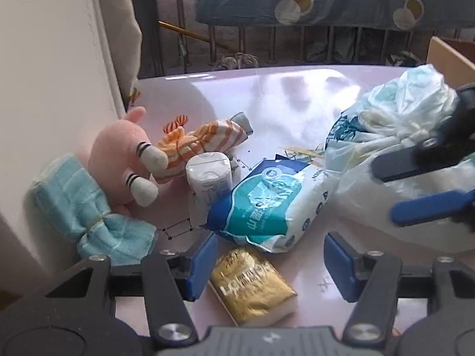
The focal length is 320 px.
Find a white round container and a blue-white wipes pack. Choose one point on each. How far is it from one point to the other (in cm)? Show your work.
White round container: at (210, 175), depth ~ 30.8 cm
Blue-white wipes pack: at (276, 210), depth ~ 28.9 cm
Offset across the image ~ 7.1 cm
Depth offset = 30.8 - 28.9 = 1.9 cm
Distance = sqrt(offset across the image**2 + depth offset**2) = sqrt(7.1**2 + 1.9**2) = 7.3 cm
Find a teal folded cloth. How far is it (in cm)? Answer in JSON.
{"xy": [85, 210], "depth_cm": 26.6}
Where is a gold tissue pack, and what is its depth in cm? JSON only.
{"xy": [249, 287], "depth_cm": 24.1}
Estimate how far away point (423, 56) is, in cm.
151.2
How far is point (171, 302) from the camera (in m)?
0.070
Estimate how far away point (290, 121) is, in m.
0.473
